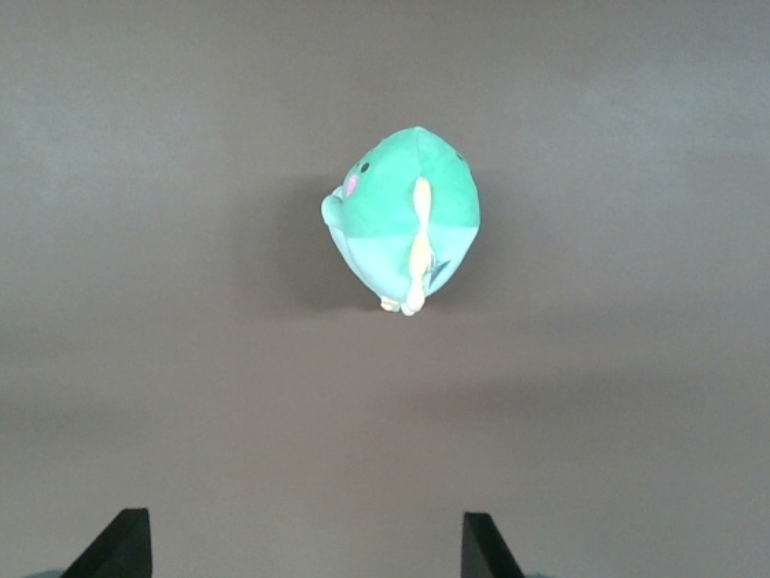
Tell me which way, left or right, the TCP should go for the plush toy at 402,216. Return JSON.
Answer: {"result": "right"}
if the hand moves 43 cm straight ahead, does it still fall short of the plush toy at 402,216
Return JSON.
Answer: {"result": false}
Before grasping, in my camera's picture, do I need to go up or down to point straight at the plush toy at 402,216? Return JSON.
Answer: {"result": "up"}
